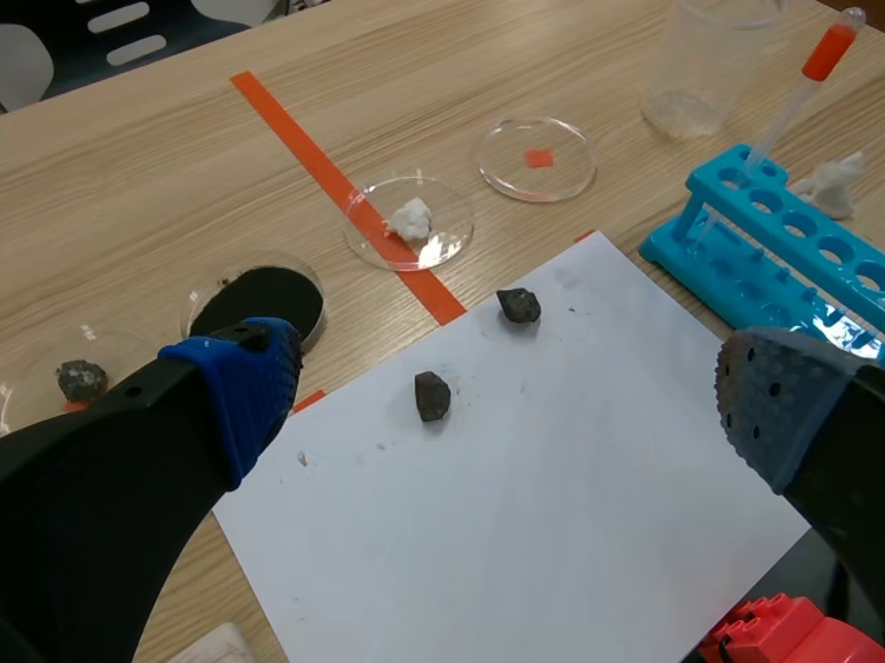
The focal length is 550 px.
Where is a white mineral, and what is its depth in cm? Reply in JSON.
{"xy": [411, 220], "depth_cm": 36.9}
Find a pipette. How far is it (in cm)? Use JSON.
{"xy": [802, 90], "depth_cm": 26.4}
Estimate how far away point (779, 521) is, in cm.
28.0
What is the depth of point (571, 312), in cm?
34.7
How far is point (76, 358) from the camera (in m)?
0.325
